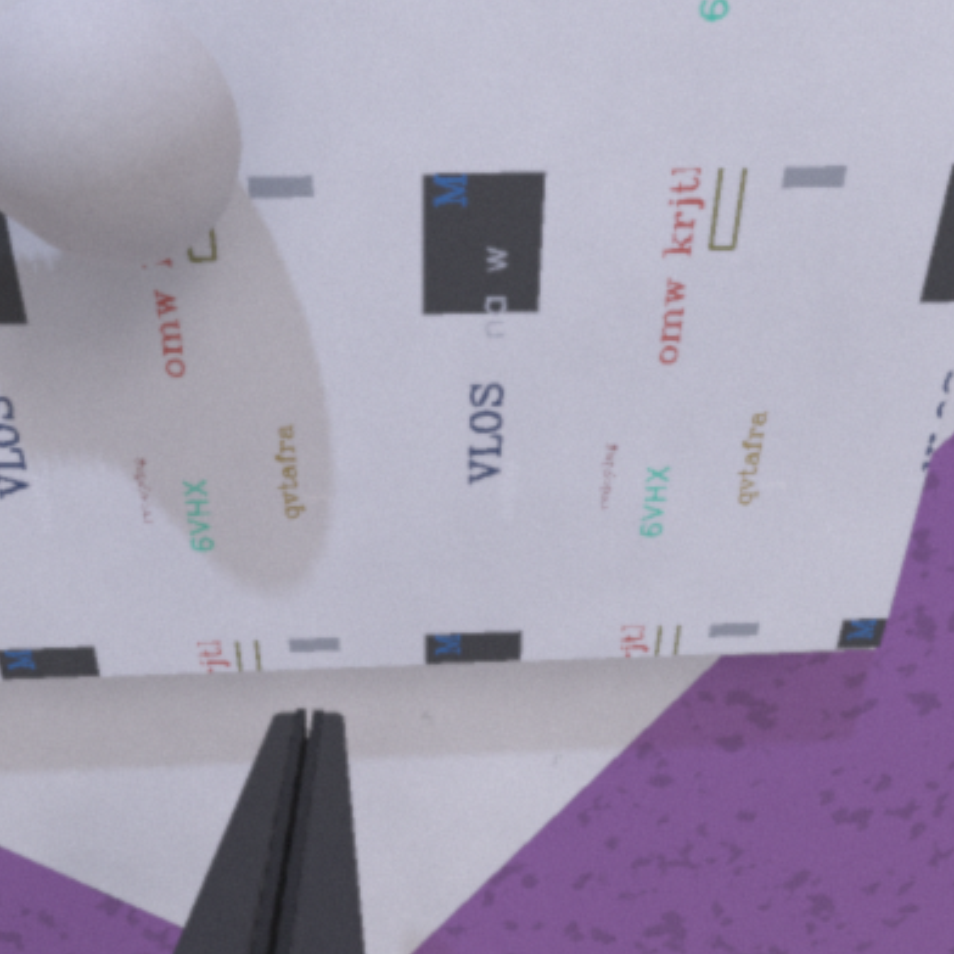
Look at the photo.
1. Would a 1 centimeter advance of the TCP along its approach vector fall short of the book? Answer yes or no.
yes
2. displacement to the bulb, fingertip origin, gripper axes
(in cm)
1.9 centimeters to the left, 7.1 centimeters up and 0.5 centimeters back.
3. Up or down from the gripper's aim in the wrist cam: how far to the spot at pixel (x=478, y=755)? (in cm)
The spot at pixel (x=478, y=755) is 3.6 centimeters down.
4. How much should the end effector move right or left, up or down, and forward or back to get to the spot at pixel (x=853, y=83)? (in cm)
Move the gripper 6.6 centimeters to the right, 7.7 centimeters up and 2.4 centimeters forward.
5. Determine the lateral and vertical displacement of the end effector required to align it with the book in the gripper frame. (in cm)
1.1 centimeters to the right and 4.6 centimeters up.
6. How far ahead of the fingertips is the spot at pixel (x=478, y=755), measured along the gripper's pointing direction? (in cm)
3.6 centimeters from the fingertips.
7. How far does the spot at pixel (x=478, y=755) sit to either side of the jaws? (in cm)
It comes to 2.7 centimeters to the right.
